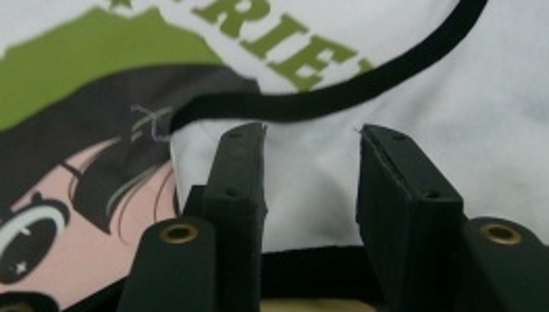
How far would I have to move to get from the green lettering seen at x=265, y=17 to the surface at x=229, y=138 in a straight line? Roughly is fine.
~8 cm.
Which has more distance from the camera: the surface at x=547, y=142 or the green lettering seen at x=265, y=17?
The green lettering seen at x=265, y=17.
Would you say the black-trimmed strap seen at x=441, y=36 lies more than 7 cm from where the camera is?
Yes.
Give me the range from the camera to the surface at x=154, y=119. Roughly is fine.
~14 cm.
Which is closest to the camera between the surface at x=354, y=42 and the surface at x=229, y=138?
The surface at x=229, y=138.
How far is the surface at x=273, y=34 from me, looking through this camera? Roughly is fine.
~16 cm.
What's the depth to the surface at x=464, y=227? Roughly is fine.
~7 cm.
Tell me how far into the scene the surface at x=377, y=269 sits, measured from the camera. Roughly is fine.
~9 cm.
